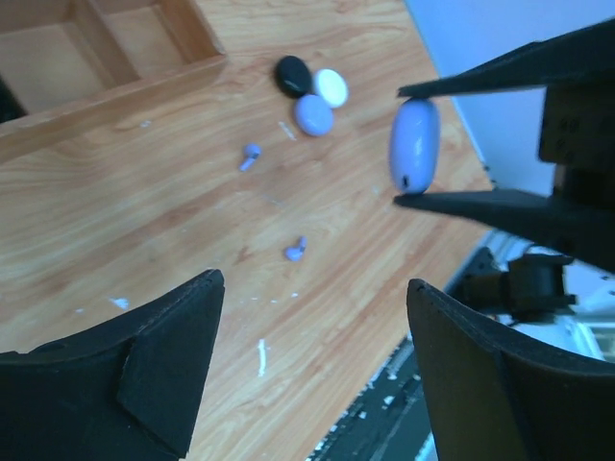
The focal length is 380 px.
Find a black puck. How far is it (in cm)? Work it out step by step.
Pixel: (293, 76)
Edges: (281, 58), (303, 94)
Size in pixels = sqrt((303 - 281)**2 + (94 - 58)**2) = 42 px
True size ~ 4.6 cm
Depth = focal length * true size / size in pixels = 380 * 4.6 / 42 = 41.6 cm
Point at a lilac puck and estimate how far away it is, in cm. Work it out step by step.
Pixel: (312, 110)
Edges: (313, 95), (313, 135)
Size in pixels = 135 - 95 = 40 px
True size ~ 4.7 cm
Depth = focal length * true size / size in pixels = 380 * 4.7 / 40 = 44.6 cm
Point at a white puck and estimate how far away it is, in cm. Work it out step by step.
Pixel: (330, 85)
Edges: (315, 73), (345, 100)
Size in pixels = sqrt((345 - 315)**2 + (100 - 73)**2) = 40 px
True size ~ 5.0 cm
Depth = focal length * true size / size in pixels = 380 * 5.0 / 40 = 47.5 cm
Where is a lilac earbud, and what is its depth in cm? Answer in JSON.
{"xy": [293, 254], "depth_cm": 39.4}
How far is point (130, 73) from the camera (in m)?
0.306
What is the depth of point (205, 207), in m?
0.356
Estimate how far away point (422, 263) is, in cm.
53.1
